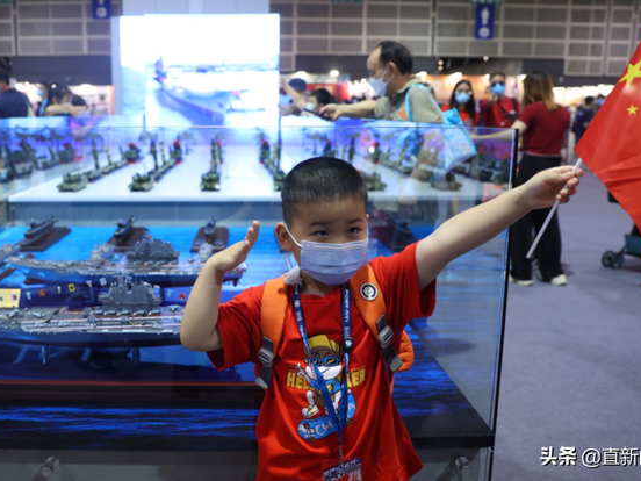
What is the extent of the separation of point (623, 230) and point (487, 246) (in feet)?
19.4

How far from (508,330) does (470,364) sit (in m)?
1.86

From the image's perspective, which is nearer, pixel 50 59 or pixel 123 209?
pixel 123 209

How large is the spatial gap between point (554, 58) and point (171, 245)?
1867 cm

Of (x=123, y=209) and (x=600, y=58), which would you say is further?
(x=600, y=58)

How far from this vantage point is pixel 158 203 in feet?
9.65

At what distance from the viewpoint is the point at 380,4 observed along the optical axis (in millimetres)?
17776

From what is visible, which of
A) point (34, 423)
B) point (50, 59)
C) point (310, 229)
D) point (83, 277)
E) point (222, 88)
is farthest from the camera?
point (50, 59)

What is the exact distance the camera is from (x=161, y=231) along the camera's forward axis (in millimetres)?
2825

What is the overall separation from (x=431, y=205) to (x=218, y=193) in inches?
47.7

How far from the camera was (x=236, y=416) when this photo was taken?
6.97ft

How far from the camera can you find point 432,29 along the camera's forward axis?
1811 centimetres

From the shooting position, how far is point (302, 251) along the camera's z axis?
1253mm

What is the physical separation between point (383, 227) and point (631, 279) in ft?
11.2

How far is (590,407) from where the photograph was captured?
3043mm

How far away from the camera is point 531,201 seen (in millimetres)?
1274

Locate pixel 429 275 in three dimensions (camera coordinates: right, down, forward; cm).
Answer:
(25, 8, 137)

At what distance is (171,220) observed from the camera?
289 centimetres

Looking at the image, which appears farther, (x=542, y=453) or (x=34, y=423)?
(x=542, y=453)

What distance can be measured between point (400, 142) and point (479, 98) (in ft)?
53.9

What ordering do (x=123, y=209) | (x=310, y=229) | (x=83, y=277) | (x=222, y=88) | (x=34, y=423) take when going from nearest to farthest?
(x=310, y=229), (x=34, y=423), (x=83, y=277), (x=123, y=209), (x=222, y=88)

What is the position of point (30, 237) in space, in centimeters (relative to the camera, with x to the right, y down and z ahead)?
(-149, -1, 293)

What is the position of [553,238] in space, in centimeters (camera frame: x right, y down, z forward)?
(208, -2, 527)
